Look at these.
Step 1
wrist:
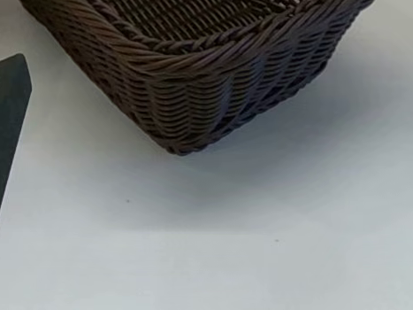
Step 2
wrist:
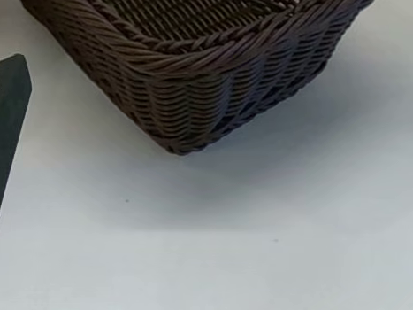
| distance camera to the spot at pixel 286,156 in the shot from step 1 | 33.2 centimeters |
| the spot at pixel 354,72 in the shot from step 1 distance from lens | 38.0 centimeters |
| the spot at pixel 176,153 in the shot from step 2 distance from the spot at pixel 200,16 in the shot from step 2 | 13.2 centimeters |
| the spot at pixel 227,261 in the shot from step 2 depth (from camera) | 28.7 centimeters |
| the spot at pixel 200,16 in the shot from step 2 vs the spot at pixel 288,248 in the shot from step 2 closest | the spot at pixel 288,248 in the shot from step 2 |
